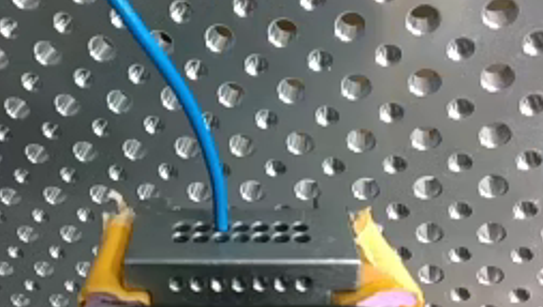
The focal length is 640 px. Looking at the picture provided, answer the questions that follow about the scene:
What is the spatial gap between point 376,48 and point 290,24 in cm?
2.7

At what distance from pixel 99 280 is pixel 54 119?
12.8 centimetres

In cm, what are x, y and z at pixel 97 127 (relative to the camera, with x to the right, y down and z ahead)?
(-6.3, -0.9, 22.9)

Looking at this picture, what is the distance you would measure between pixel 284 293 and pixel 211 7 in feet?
0.351

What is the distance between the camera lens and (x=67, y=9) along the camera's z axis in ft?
0.660

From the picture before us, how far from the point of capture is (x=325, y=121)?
8.39 inches

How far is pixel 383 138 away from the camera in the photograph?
21.2 centimetres

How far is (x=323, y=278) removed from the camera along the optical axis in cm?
11.3

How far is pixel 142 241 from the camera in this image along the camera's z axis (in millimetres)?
116

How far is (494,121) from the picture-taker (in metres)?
0.203

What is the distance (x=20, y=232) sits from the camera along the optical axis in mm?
267

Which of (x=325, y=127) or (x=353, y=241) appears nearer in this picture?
(x=353, y=241)

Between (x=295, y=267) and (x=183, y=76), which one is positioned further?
(x=183, y=76)

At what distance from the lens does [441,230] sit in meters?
0.232

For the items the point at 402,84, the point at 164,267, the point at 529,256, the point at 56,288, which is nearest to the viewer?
the point at 164,267

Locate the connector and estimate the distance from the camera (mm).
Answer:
(241, 241), 119 mm

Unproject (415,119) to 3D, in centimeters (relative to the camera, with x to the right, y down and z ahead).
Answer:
(4.5, -1.1, 20.6)

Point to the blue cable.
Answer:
[138,22]

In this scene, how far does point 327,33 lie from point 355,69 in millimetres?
15
